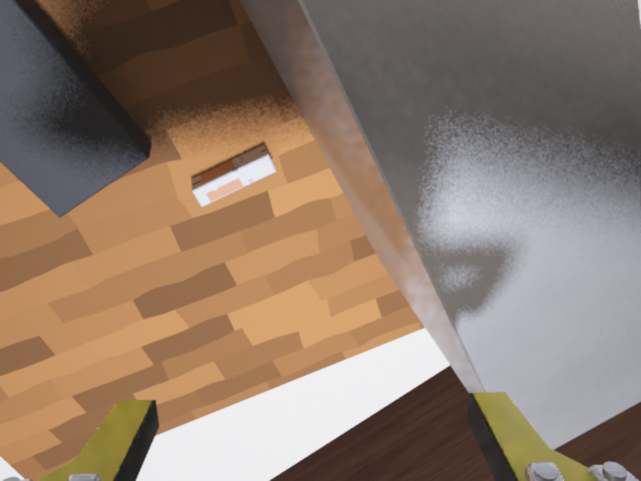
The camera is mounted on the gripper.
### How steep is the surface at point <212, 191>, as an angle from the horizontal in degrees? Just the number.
0

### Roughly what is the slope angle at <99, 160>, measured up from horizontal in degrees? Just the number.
0

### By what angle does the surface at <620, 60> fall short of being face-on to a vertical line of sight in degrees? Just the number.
0

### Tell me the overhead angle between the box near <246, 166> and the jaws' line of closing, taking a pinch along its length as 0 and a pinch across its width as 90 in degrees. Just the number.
21

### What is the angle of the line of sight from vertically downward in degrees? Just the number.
32

